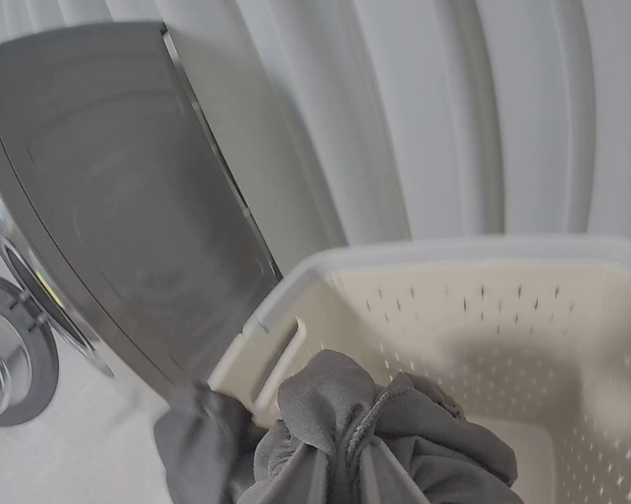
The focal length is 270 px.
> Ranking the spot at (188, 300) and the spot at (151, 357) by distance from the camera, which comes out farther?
the spot at (188, 300)
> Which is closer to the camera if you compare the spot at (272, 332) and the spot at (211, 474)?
the spot at (211, 474)
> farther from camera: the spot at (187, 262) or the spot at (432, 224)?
the spot at (432, 224)
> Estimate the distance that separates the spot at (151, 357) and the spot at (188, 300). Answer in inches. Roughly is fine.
5 in
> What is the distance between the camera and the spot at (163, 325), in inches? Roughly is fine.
15 in
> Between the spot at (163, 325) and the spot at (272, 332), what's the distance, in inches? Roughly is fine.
9 in
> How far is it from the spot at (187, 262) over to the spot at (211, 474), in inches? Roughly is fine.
15 in
